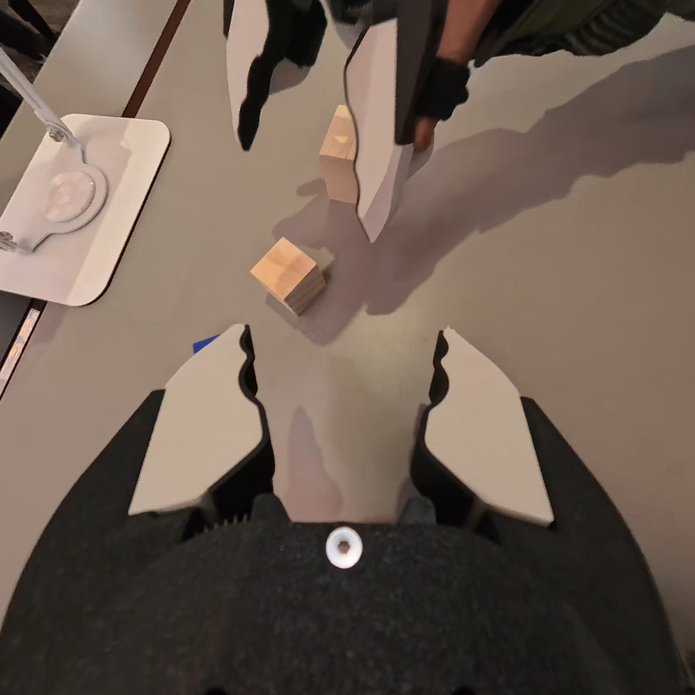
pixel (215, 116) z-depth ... 32 cm.
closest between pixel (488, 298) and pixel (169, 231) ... Pixel (488, 298).
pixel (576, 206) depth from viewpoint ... 25 cm.
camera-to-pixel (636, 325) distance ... 22 cm.
